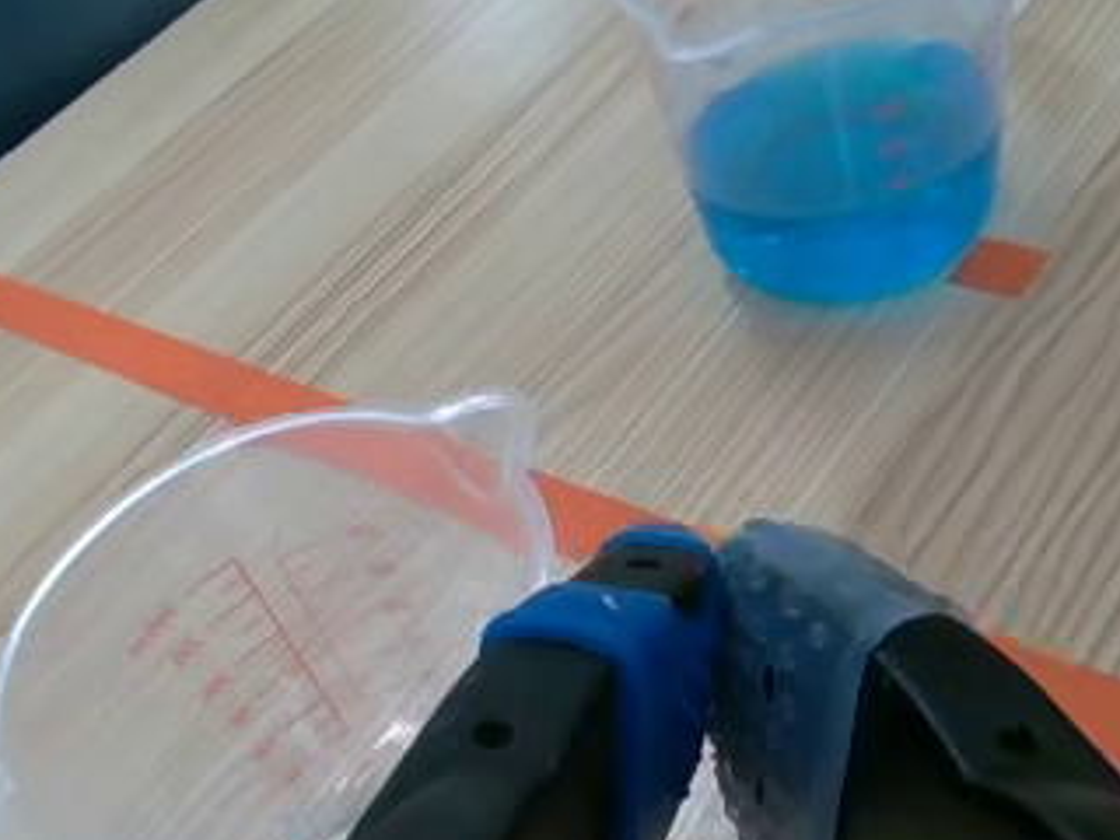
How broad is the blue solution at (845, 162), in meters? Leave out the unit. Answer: 0.073
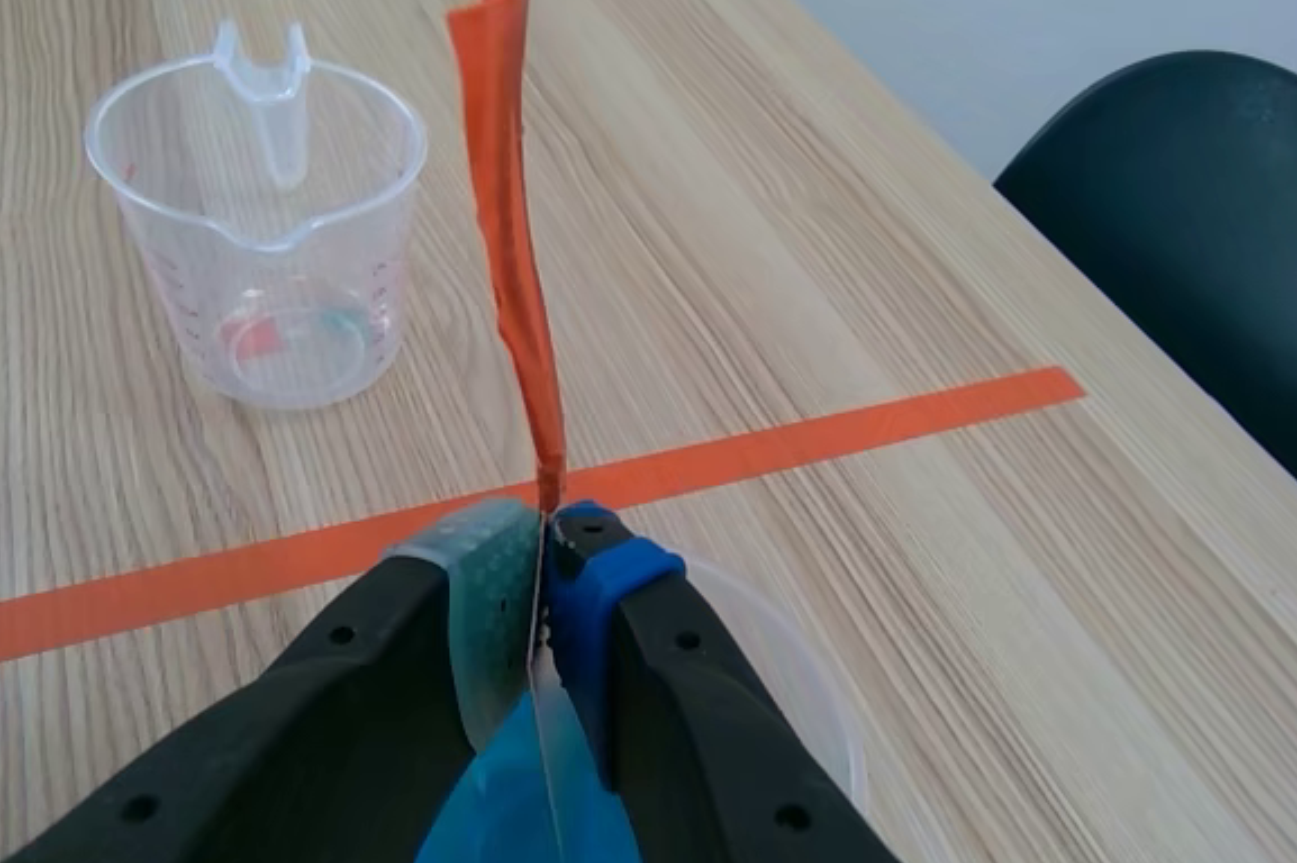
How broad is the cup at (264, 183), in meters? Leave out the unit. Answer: 0.089
